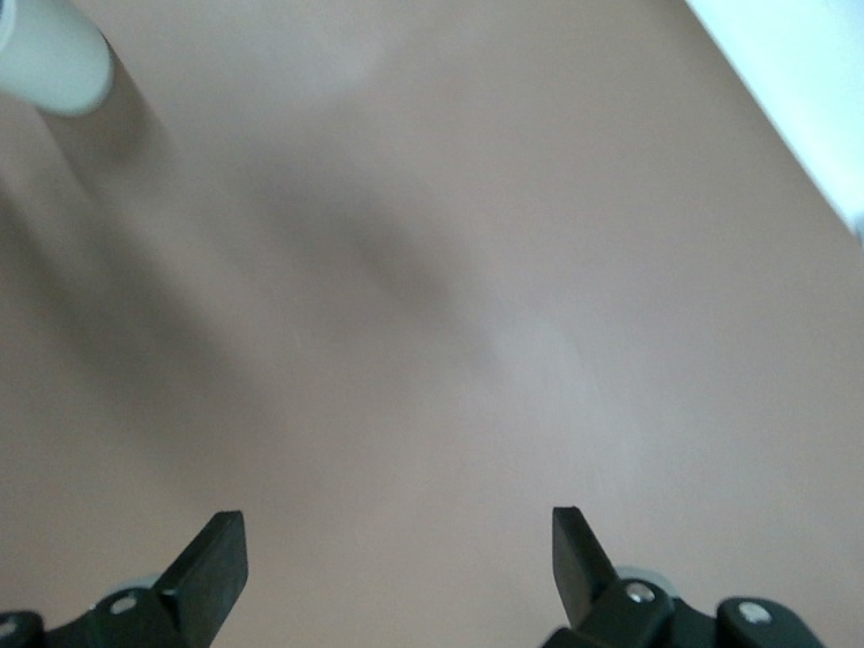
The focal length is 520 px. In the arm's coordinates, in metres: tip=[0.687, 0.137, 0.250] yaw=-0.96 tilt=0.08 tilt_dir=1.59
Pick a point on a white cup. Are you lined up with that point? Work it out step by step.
White cup: at (56, 57)
Spot straight below the gripper: (441, 378)
Error right in the image ≈ -0.260 m
Error up in the image ≈ 0.235 m
Image right, in the arm's axes = (cos(yaw), sin(yaw)) = (cos(-0.96), sin(-0.96)) = (0.574, -0.819)
Image up, in the arm's axes = (-sin(yaw), cos(yaw)) = (0.819, 0.574)
Move = error right × image right + error up × image up = -0.260 × (0.574, -0.819) + 0.235 × (0.819, 0.574) = (0.043, 0.348) m
Goal = tip + move = (0.687, 0.137) + (0.043, 0.348) = (0.730, 0.485) m
Distance to move = √(0.043² + 0.348²) = 0.351 m
Lined up (within 0.02 m)? 0.351 ≥ 0.02, so no
